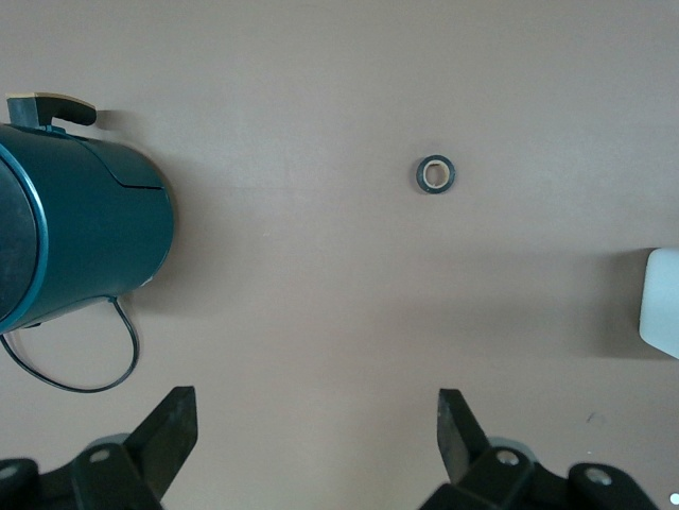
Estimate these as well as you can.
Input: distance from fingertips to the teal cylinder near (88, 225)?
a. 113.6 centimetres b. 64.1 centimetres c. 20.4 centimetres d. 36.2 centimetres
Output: d
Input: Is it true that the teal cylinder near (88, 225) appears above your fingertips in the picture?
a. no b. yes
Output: b
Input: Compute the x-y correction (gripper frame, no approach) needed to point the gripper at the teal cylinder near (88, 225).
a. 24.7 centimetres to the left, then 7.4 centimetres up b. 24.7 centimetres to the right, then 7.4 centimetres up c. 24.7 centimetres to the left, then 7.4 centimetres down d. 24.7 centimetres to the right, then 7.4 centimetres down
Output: a
